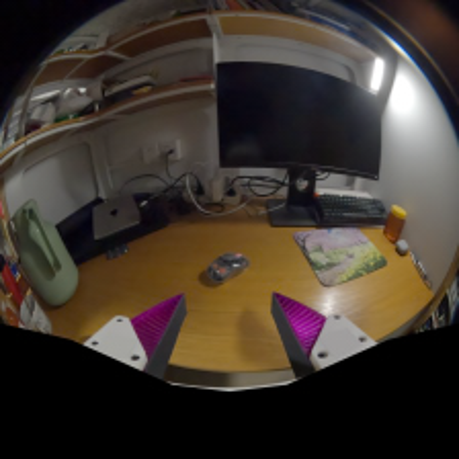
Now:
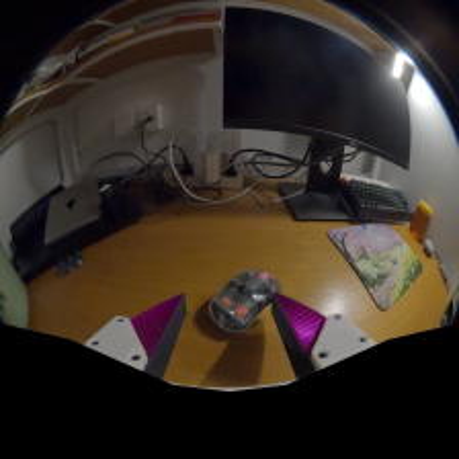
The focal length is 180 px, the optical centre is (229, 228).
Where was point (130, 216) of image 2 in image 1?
[161, 222]
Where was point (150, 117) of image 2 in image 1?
[172, 150]
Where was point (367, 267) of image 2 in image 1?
[319, 257]
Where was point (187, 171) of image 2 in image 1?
[200, 191]
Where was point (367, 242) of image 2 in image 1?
[327, 241]
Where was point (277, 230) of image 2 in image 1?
[256, 232]
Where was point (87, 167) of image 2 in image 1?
[119, 183]
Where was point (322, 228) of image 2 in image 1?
[291, 231]
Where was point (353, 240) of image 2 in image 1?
[313, 239]
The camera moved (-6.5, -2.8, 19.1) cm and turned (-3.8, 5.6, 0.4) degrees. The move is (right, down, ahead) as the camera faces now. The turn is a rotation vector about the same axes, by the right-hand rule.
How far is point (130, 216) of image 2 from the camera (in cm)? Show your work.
In image 1: (161, 222)
Lens distortion: too large to triangulate
Depth ~ 34.2 cm
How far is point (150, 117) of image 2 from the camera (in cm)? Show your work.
In image 1: (172, 150)
Lens distortion: too large to triangulate
Depth ~ 43.2 cm
